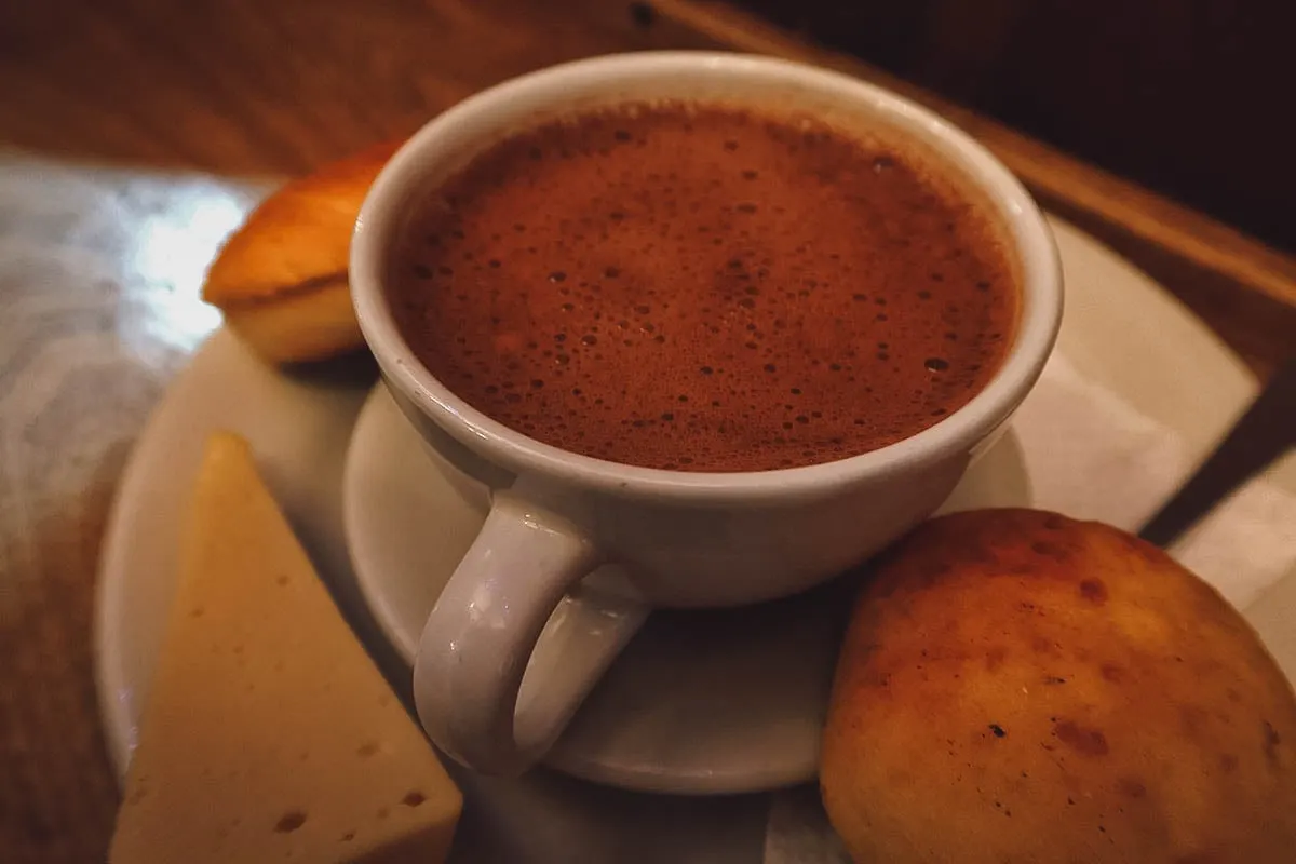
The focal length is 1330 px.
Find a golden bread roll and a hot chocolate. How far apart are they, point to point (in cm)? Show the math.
Golden bread roll: pixel (296, 264), depth ≈ 24.5 cm
Hot chocolate: pixel (704, 289), depth ≈ 22.9 cm
Offset in the image plane ≈ 7.5 cm
Depth offset = 24.5 - 22.9 = 1.6 cm
Distance = √(offset in the image plane² + depth offset²) = √(7.5² + 1.6²) = 7.7 cm
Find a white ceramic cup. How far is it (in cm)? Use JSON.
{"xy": [652, 504], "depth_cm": 17.6}
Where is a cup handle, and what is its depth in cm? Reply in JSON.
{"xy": [510, 638], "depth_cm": 17.2}
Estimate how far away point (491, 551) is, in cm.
17.7
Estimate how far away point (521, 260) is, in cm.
23.3
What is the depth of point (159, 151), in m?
0.324
